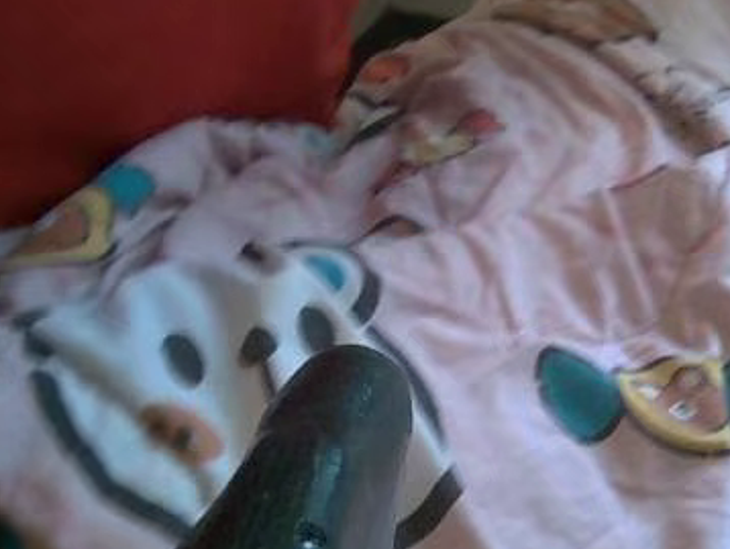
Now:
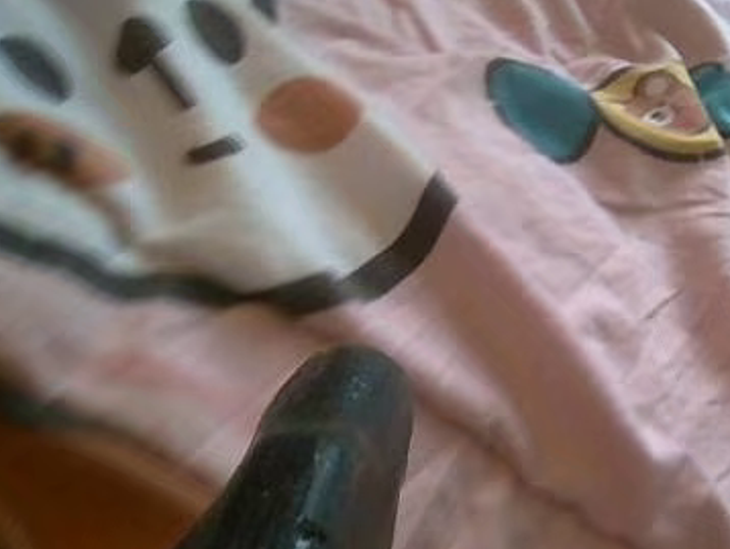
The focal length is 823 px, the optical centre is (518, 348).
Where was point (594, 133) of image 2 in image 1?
[617, 422]
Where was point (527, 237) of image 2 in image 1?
[528, 515]
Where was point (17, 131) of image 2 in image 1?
[155, 418]
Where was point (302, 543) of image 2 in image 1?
on the gripper
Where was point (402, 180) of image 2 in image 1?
[422, 470]
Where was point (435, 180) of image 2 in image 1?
[449, 473]
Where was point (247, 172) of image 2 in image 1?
hidden
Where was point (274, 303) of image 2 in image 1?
out of view
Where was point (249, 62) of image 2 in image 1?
hidden
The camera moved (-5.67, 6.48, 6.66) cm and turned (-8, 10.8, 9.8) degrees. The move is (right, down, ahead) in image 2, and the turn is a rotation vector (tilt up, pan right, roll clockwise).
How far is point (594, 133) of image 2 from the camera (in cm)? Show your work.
In image 1: (617, 422)
Lens distortion: small
Corrected for the turn = (617, 422) rotated by (8, -10.8, -9.8) degrees = (463, 302)
Disparity in y = 302 - 133 = 169 px
Pixels from centre = 302 - 348 = -46 px
Depth = (focal length * move down - pixels from centre * move ahead) / disparity = (823 * 6.48 - (-46) * 6.66) / 169 = (5333.04 - (-306.36)) / 169 = 5639.4 / 169 = 33.4 cm
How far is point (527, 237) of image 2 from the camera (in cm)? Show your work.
In image 1: (528, 515)
Lens distortion: small
Corrected for the turn = (528, 515) rotated by (8, -10.8, -9.8) degrees = (392, 409)
Disparity in y = 409 - 237 = 172 px
Pixels from centre = 409 - 348 = 61 px
Depth = (focal length * move down - pixels from centre * move ahead) / disparity = (823 * 6.48 - 61 * 6.66) / 172 = (5333.04 - 406.26) / 172 = 4926.78 / 172 = 28.6 cm
